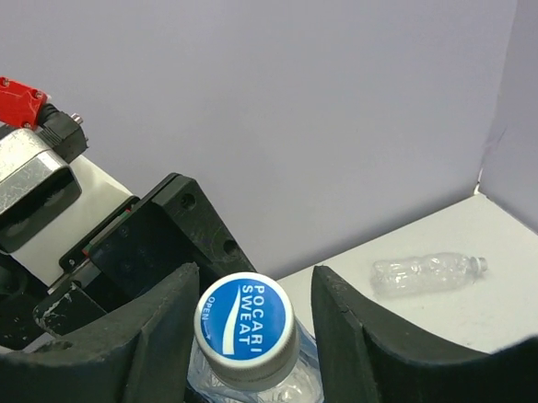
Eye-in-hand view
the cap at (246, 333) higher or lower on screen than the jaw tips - lower
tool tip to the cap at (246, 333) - 0.036 m
